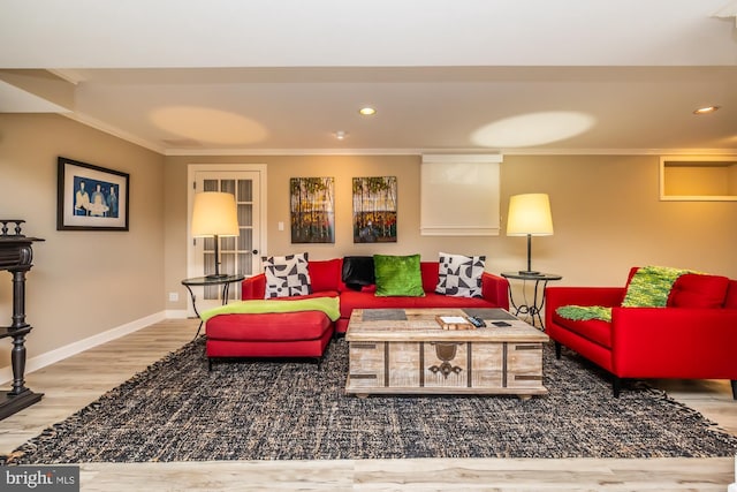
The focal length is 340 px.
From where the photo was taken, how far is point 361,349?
2264 mm

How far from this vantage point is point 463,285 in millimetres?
3738

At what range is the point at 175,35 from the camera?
1684 mm

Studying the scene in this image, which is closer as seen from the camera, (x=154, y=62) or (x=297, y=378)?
(x=154, y=62)

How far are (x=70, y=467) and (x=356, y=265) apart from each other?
2.93 metres

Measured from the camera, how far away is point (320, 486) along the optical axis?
149cm

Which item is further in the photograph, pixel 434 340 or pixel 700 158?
pixel 700 158

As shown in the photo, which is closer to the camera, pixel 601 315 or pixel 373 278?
pixel 601 315

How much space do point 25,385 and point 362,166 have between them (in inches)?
150

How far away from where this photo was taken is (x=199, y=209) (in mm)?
3529

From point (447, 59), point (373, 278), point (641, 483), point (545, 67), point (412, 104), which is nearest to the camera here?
point (641, 483)

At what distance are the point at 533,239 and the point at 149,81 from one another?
4513mm

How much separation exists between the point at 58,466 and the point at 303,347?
1.48 metres

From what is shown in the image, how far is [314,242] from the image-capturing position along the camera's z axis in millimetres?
4605

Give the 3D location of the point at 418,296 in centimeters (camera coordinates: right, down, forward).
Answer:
(53, 54, 364)

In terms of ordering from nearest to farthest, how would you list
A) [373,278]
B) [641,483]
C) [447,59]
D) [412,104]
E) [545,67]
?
[641,483], [447,59], [545,67], [412,104], [373,278]

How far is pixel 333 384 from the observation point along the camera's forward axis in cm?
249

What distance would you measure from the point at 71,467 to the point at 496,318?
2.61 metres

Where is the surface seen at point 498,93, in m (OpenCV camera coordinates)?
(1.06, -1.25, 2.80)

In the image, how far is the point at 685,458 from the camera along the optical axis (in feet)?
5.47

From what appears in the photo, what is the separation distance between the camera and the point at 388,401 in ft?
7.28

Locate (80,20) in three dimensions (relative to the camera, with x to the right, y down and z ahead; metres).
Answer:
(-1.33, -1.04, 1.58)

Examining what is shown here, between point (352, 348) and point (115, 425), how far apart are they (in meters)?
1.41
